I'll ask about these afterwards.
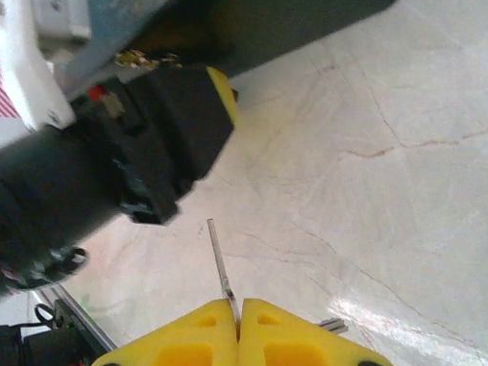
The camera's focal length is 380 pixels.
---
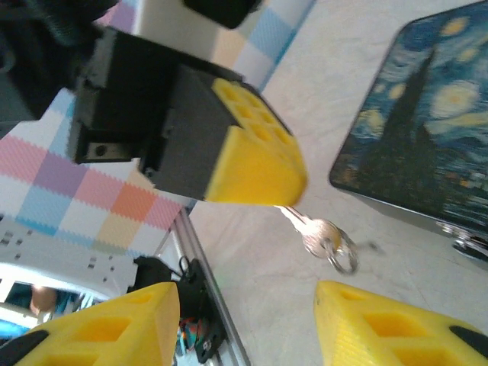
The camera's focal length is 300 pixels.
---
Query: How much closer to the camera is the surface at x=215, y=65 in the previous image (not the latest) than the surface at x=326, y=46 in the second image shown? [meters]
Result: 0.320 metres
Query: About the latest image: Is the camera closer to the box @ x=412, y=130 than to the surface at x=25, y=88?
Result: no
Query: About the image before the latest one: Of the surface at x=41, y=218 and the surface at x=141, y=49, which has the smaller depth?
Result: the surface at x=41, y=218
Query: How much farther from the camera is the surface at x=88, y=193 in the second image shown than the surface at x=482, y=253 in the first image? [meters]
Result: 0.555 metres
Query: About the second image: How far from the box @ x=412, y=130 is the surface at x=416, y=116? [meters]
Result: about 0.012 metres
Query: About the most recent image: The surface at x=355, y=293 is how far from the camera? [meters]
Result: about 0.080 metres
